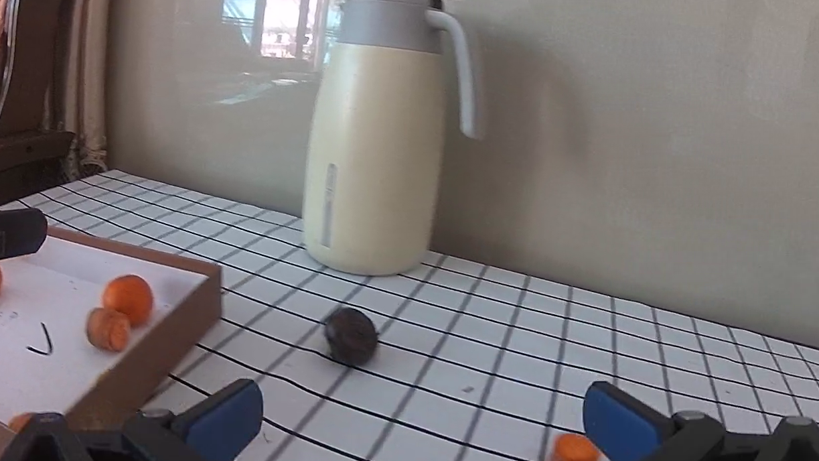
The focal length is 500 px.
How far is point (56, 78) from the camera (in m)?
0.636
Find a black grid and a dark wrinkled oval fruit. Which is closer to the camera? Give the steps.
Black grid: at (487, 360), depth: about 38.0 cm
Dark wrinkled oval fruit: at (349, 330), depth: about 34.2 cm
Compare the depths: 34.2 < 38.0
Closer: dark wrinkled oval fruit
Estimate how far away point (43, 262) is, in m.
0.380
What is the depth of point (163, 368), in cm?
29.4
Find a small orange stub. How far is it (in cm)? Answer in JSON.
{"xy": [576, 457], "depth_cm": 25.9}
